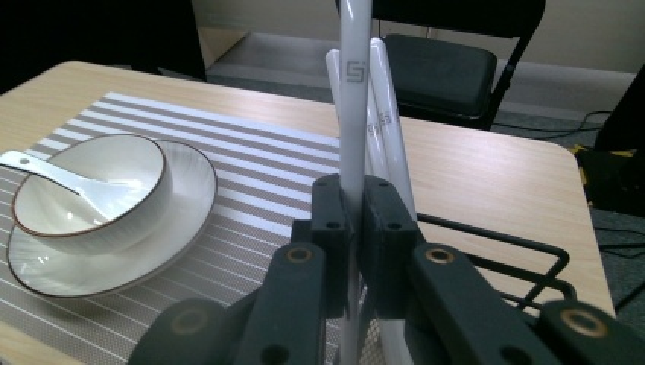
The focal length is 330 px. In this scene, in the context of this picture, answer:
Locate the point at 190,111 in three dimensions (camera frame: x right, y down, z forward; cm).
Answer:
(-18.2, -9.7, 45.9)

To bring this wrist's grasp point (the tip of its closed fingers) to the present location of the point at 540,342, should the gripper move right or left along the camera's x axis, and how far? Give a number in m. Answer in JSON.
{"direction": "right", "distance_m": 0.023}

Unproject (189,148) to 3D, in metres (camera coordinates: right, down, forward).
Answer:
(-0.142, -0.035, 0.355)

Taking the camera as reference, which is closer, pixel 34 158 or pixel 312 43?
pixel 34 158

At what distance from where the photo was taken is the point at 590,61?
1.256 meters

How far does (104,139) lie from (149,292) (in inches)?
5.84

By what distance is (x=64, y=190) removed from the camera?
0.285 meters

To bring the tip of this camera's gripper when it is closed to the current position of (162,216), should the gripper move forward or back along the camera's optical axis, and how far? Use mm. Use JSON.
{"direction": "forward", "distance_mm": 168}

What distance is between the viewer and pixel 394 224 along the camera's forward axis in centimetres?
7.8

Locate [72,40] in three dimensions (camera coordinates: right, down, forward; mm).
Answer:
(-1087, -615, 1429)

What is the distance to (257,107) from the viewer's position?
1.512 feet

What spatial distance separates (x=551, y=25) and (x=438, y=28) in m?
0.776

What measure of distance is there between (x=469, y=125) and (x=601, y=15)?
79.3 centimetres

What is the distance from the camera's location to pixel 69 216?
0.936ft

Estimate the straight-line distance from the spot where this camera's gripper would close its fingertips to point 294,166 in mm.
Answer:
267

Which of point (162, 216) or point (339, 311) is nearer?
point (339, 311)

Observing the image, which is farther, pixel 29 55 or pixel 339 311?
pixel 29 55

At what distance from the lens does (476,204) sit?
1.076ft

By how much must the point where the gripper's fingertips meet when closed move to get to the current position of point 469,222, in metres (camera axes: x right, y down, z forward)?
(0.131, 0.033, 0.201)

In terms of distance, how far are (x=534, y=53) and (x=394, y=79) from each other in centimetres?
78.2

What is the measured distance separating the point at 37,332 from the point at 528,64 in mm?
1871

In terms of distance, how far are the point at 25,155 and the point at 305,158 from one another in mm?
255

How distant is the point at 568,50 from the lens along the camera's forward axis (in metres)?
1.253

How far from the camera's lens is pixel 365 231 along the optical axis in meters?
0.090

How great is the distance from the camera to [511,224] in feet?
1.018

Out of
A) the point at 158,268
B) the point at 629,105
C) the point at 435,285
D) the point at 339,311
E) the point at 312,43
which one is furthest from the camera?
the point at 312,43

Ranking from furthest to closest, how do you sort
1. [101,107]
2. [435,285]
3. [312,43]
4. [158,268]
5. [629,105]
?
[312,43]
[629,105]
[101,107]
[158,268]
[435,285]
